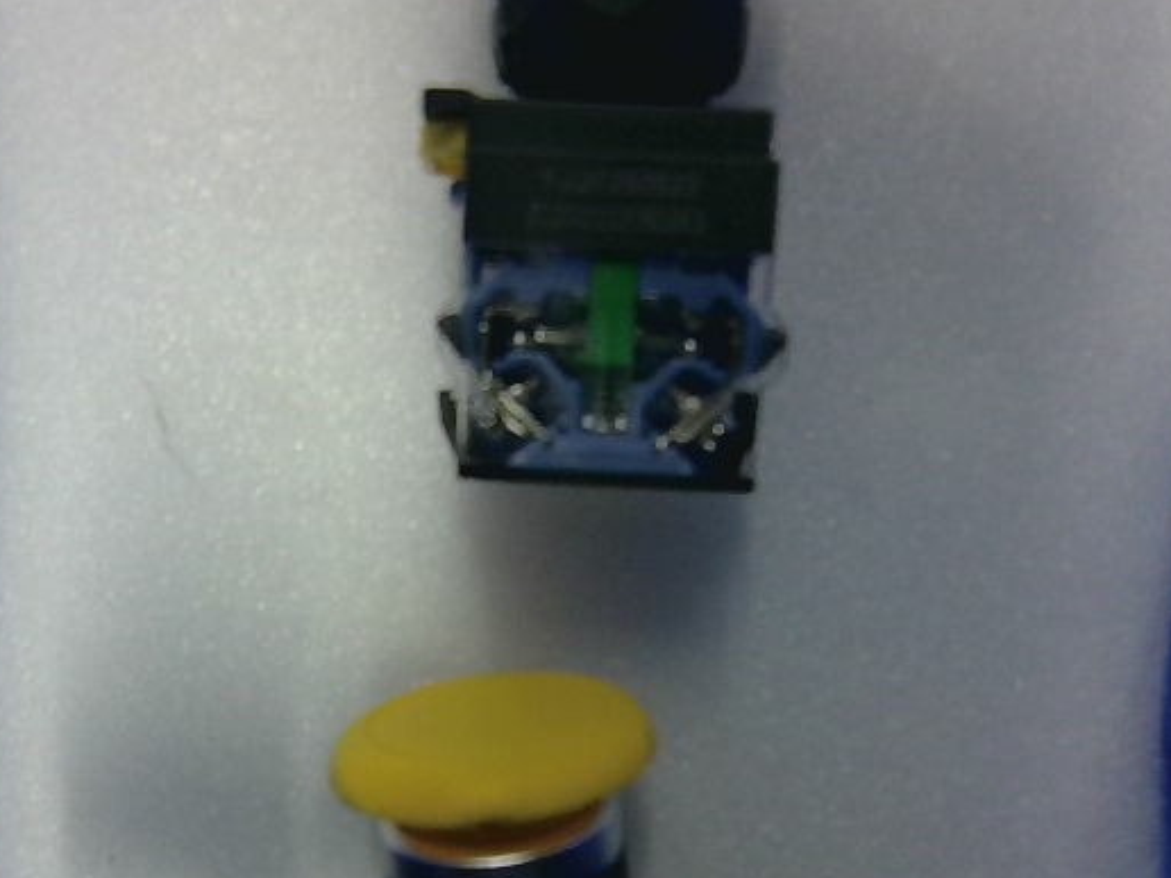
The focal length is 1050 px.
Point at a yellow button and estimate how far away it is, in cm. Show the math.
Pixel: (532, 743)
Opposite edges: (333, 763), (652, 736)
Size in the image = sqrt((652 - 333)^2 + (763 - 736)^2) = 320 px
Real size ≈ 4.6 cm
Depth = focal length * real size / size in the image = 1050 * 4.6 / 320 = 15.1 cm
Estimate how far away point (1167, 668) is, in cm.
16.8
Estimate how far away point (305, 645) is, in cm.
16.9
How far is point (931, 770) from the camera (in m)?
0.169
